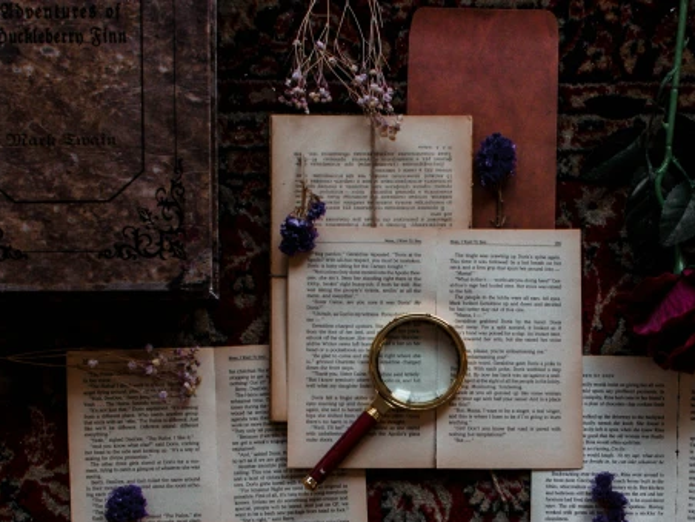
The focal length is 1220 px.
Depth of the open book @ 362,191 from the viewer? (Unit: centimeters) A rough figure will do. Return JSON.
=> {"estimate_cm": 87}
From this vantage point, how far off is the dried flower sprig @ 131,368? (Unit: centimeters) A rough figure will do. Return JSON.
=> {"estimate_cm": 86}
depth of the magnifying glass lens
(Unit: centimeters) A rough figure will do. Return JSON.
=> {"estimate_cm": 86}
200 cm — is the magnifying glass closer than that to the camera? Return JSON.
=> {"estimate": true}
